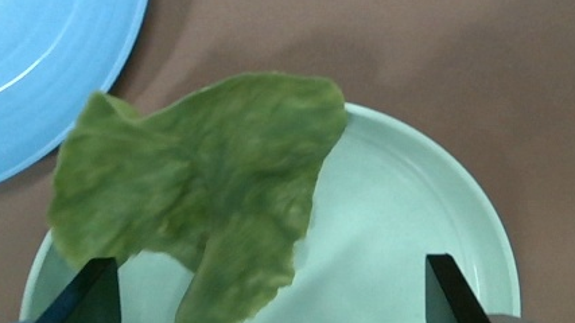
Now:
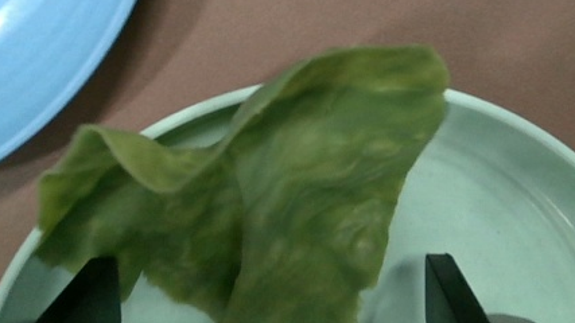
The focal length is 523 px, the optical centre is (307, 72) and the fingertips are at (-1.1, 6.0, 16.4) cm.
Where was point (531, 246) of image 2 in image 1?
[417, 207]
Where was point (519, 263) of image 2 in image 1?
[408, 218]
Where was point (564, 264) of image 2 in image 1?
[439, 218]
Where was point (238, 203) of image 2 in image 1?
[203, 188]
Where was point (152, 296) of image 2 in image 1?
[146, 255]
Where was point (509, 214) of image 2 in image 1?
[401, 185]
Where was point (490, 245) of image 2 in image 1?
[388, 206]
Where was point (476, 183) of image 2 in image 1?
[376, 163]
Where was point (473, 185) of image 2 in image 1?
[374, 164]
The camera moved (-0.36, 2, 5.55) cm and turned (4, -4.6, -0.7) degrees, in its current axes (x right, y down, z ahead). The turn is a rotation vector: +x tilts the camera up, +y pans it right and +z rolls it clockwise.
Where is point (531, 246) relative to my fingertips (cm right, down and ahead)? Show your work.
In image 1: (417, 207)
Lens distortion: small
Without the rotation = (417, 207) rotated by (-4, 4.6, 0.7) degrees = (463, 252)
Shift in x = 463 - 531 = -68 px
Pixels from centre = 463 - 307 = 156 px
Depth = (focal length · move right - pixels from centre · move ahead) / shift = (523 · (-0.36) - 156 · 5.55) / (-68) = (-188.28 - 865.8) / (-68) = -1054.08 / (-68) = 15.5 cm
Right of the camera = (x - centre x) · depth / focal length = (531 - 307) · 15.5 / 523 = 6.6 cm
Down from the camera = (y - centre y) · depth / focal length = (246 - 72) · 15.5 / 523 = 5.2 cm
From the fingertips = (right, down, depth) - fingertips = (6.6, 5.2, 15.5) - (-1.1, 6.0, 16.4) = (7.7, -0.8, -0.9) cm
Between the fingers? no
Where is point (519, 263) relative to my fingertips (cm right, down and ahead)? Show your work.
In image 1: (408, 218)
Lens distortion: small
Without the rotation = (408, 218) rotated by (-4, 4.6, 0.7) degrees = (453, 263)
Shift in x = 453 - 519 = -66 px
Pixels from centre = 453 - 307 = 146 px
Depth = (focal length · move right - pixels from centre · move ahead) / shift = (523 · (-0.36) - 146 · 5.55) / (-66) = (-188.28 - 810.3) / (-66) = -998.58 / (-66) = 15.1 cm
Right of the camera = (x - centre x) · depth / focal length = (519 - 307) · 15.1 / 523 = 6.1 cm
Down from the camera = (y - centre y) · depth / focal length = (263 - 72) · 15.1 / 523 = 5.5 cm
From the fingertips = (right, down, depth) - fingertips = (6.1, 5.5, 15.1) - (-1.1, 6.0, 16.4) = (7.2, -0.5, -1.3) cm
Between the fingers? no
